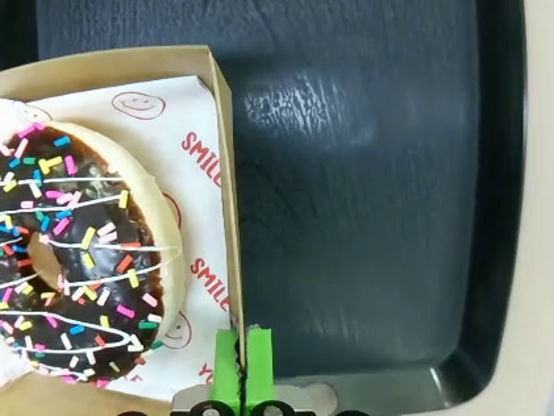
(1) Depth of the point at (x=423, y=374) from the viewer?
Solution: Roughly 29.5 centimetres.
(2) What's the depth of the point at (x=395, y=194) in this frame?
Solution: Roughly 26.6 centimetres.
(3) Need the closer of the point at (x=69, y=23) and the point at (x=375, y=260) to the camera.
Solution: The point at (x=69, y=23).
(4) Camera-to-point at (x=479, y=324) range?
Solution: Roughly 27.9 centimetres.
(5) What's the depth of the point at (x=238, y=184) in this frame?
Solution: Roughly 25.9 centimetres.
